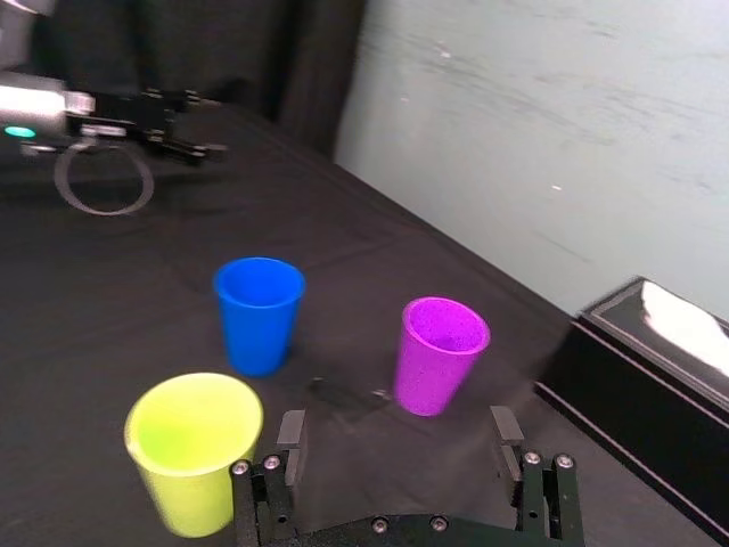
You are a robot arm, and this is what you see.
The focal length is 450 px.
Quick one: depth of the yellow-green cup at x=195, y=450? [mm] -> It's roughly 274 mm from the lens.
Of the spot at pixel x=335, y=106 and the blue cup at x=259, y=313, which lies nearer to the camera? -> Going with the blue cup at x=259, y=313.
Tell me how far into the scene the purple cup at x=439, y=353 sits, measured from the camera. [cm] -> Maybe 31.4 cm.
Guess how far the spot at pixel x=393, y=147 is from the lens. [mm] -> I'd estimate 1031 mm.
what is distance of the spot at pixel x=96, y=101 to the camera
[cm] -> It's roughly 44.6 cm from the lens.
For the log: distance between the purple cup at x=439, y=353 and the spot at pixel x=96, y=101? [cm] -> Straight line: 41.8 cm.
